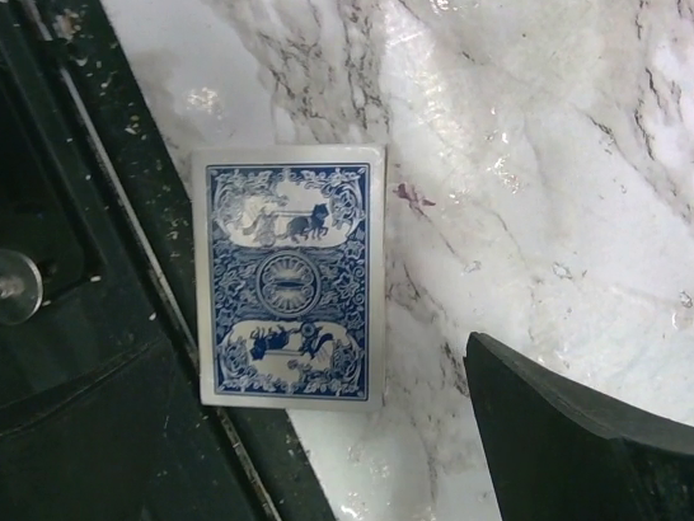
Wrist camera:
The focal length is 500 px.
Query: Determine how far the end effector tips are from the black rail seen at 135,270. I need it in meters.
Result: 0.091
